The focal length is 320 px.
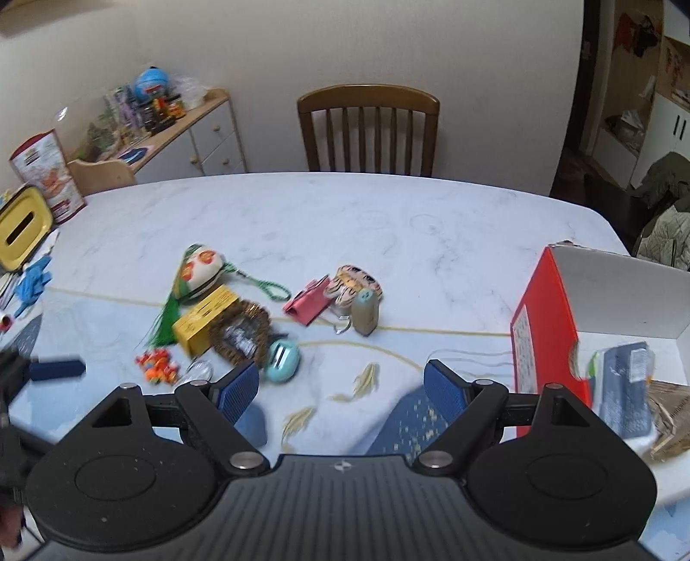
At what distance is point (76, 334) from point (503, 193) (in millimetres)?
677

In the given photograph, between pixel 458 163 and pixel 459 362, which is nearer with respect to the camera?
pixel 459 362

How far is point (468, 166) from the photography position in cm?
110.9

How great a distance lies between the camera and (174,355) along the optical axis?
305 mm

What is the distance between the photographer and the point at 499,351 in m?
0.28

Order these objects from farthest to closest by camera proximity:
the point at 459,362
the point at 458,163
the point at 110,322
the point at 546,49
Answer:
the point at 458,163
the point at 546,49
the point at 110,322
the point at 459,362

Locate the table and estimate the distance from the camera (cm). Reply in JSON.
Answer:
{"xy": [345, 216], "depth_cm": 43.9}

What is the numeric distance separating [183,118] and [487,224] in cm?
95.8

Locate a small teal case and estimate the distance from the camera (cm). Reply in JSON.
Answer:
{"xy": [283, 360], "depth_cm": 27.7}

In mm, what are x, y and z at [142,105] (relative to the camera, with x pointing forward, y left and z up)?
(817, 680, 625)

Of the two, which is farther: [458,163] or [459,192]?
[458,163]

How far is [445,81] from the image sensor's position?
0.88 m

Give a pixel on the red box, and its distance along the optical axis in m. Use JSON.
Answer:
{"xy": [548, 341], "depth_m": 0.203}

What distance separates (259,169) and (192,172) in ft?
1.37

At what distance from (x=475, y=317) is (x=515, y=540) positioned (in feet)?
0.99

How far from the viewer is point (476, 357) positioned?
0.925ft

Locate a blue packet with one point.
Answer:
(625, 389)

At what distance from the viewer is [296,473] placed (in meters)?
0.05

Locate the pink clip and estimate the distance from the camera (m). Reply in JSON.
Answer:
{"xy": [308, 300], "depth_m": 0.315}

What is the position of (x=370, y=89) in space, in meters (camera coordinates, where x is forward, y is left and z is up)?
(0.863, -0.088, 0.612)

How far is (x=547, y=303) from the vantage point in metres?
0.21

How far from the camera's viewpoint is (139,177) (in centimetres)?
63.2
